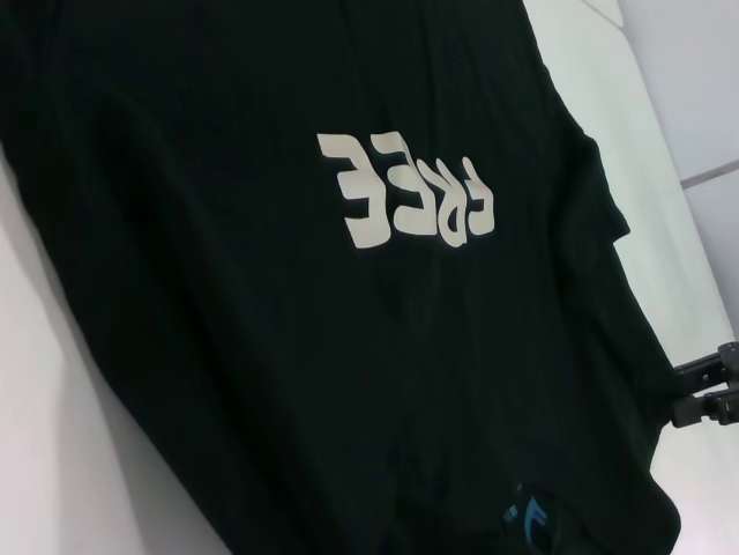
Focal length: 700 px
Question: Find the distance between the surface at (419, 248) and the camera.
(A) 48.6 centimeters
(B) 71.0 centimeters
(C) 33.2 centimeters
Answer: C

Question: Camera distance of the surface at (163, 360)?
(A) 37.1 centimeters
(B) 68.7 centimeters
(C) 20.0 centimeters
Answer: C

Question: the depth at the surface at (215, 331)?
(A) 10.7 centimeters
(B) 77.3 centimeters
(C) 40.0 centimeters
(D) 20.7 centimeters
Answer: D

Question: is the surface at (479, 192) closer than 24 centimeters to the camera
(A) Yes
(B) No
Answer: B

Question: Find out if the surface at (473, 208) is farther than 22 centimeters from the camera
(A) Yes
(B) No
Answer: A

